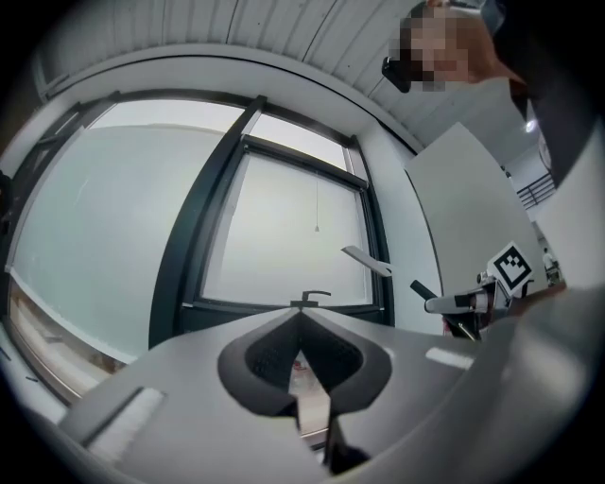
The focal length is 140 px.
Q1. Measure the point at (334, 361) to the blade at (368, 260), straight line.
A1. 24.9 centimetres

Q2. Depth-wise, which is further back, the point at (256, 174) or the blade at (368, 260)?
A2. The point at (256, 174)

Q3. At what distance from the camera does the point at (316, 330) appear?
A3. 8.7 centimetres

